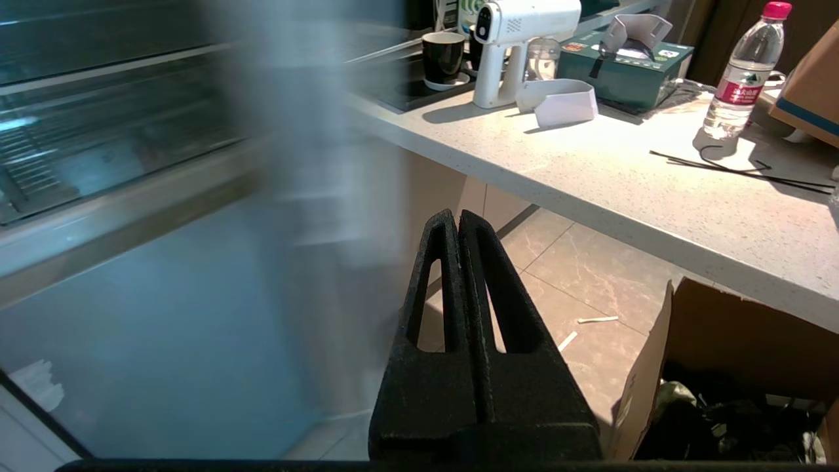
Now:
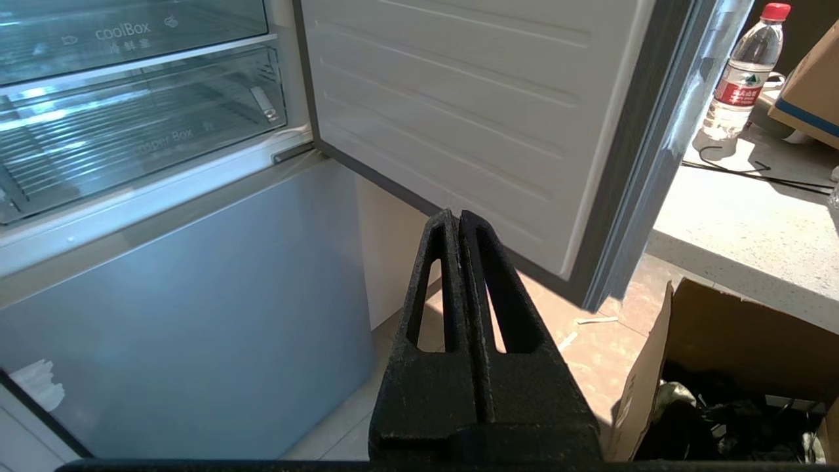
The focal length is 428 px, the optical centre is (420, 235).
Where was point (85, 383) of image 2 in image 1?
[84, 383]
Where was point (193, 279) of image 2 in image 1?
[192, 279]
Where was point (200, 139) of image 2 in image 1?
[199, 139]
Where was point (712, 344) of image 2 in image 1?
[712, 343]
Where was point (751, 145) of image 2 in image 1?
[752, 144]
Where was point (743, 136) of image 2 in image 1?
[744, 135]
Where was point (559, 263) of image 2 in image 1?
moved
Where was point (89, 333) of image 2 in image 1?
[88, 333]
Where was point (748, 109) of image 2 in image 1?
[749, 108]
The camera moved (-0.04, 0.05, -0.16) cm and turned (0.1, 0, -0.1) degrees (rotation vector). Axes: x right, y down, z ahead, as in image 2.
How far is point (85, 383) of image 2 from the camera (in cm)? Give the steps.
Same point in image 1: (84, 383)
Lens distortion: small
Corrected for the turn = (84, 383) rotated by (-0.1, 0, 0.1) degrees = (84, 383)
Shift in x = 84 - 85 = -1 px, too small to triangulate
Depth: about 61.6 cm
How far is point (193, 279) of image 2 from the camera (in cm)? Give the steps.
Same point in image 1: (192, 279)
Lens distortion: small
Corrected for the turn = (192, 279) rotated by (-0.1, 0, 0.1) degrees = (192, 279)
Shift in x = 192 - 193 = -1 px, too small to triangulate
Depth: about 67.4 cm
